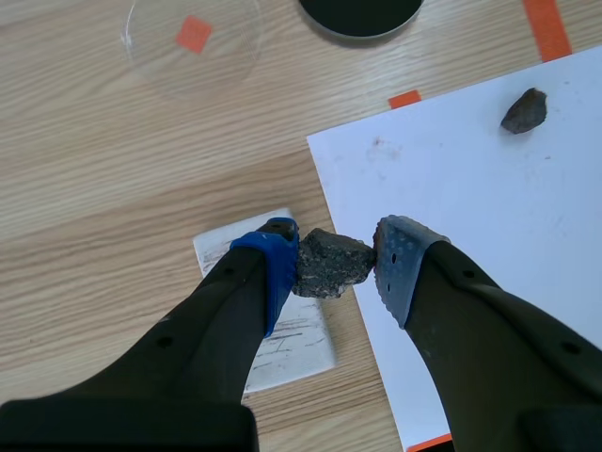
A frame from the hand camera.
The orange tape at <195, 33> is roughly 1.9cm across.
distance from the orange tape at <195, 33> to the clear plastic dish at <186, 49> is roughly 1.2cm
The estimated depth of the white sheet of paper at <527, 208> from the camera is 23.1cm.
